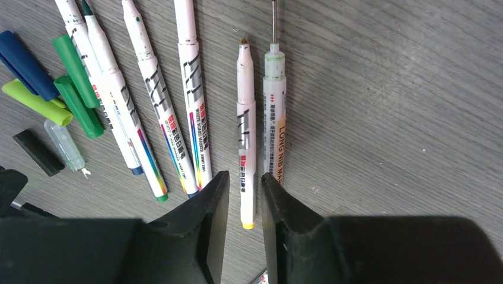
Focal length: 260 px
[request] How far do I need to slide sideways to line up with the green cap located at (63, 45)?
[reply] left: 0.095 meters
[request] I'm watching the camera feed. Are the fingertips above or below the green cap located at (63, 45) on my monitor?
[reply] below
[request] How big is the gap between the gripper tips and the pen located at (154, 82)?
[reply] 0.071 meters
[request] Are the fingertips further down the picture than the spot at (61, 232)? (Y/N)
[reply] N
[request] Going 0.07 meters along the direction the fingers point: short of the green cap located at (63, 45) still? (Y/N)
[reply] N
